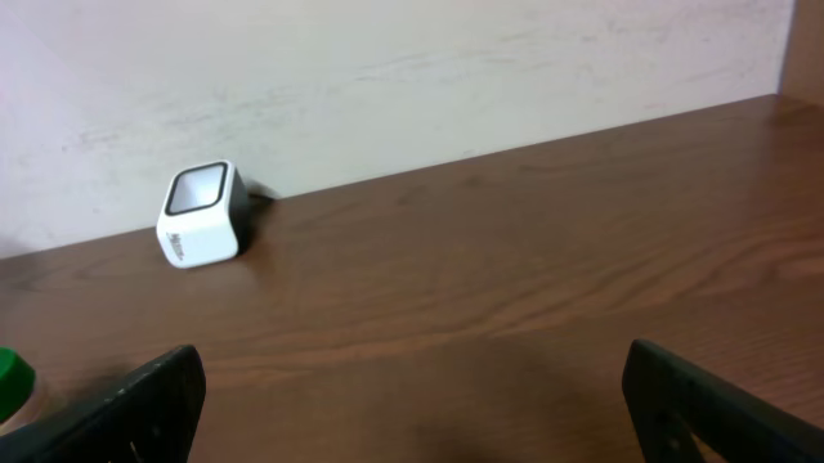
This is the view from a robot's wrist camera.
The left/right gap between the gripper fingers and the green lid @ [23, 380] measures 25.8 cm left.
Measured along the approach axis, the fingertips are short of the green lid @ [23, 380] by 13.7 cm.
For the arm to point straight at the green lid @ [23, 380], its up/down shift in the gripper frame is 13.5 cm down.
